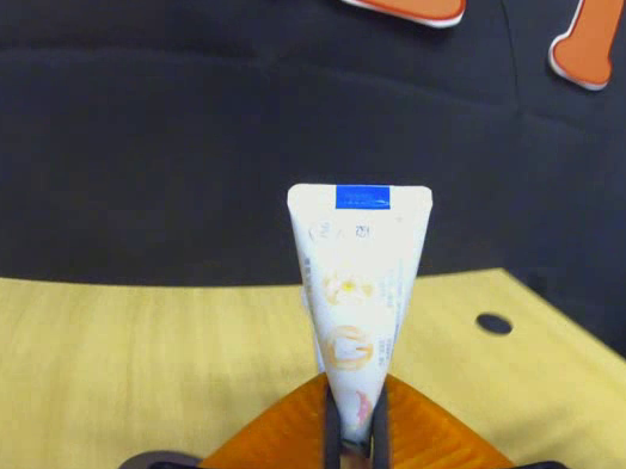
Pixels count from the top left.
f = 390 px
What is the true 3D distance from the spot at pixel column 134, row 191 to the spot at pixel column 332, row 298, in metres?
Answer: 0.352 metres or so.
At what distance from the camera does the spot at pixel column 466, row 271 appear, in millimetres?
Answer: The camera is 578 millimetres from the spot at pixel column 466, row 271.
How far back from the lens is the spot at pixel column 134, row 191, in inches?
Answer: 14.8 inches.
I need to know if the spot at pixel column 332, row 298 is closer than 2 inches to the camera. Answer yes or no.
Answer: No
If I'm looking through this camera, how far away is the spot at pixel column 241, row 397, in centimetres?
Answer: Around 31.0 centimetres.
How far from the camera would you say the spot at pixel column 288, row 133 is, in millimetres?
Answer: Estimated at 378 millimetres.
